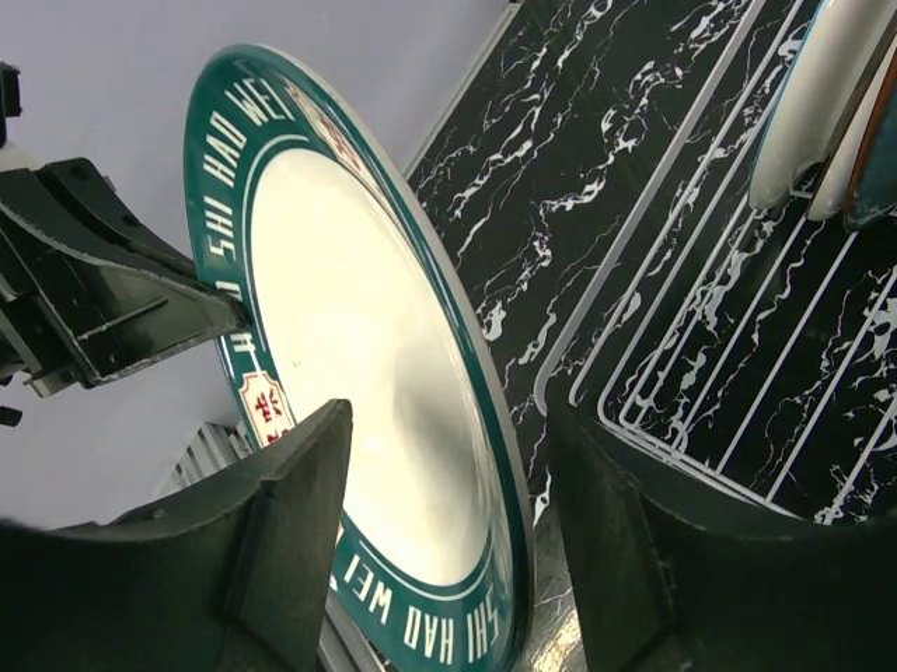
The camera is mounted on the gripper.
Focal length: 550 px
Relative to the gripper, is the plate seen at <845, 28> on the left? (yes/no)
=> No
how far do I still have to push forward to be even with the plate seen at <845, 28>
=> Approx. 0.152 m
